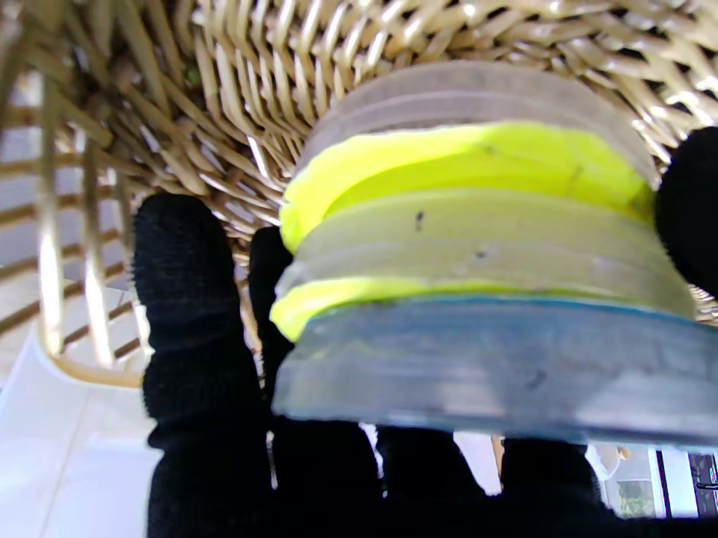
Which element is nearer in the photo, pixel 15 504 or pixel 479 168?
pixel 479 168

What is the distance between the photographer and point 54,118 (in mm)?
77

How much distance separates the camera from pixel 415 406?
2.17 inches

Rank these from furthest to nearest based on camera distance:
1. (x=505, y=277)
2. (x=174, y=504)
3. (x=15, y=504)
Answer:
1. (x=15, y=504)
2. (x=174, y=504)
3. (x=505, y=277)

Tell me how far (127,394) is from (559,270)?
1.175ft

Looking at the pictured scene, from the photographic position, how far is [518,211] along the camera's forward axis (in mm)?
62

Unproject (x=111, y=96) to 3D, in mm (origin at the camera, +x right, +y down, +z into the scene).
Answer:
(-49, -35, 87)

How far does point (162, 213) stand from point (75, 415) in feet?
0.980

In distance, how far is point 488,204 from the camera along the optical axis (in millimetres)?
63

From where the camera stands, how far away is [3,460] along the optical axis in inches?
11.32

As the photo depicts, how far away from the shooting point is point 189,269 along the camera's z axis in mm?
88

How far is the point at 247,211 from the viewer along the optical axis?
0.130m

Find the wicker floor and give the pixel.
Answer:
(368, 45)

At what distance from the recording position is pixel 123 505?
1.009ft

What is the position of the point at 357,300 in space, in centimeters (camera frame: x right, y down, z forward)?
(0.0, 0.5, 6.9)

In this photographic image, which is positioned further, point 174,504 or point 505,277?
point 174,504

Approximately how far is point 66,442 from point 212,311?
0.296m

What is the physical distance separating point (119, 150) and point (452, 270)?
80 mm
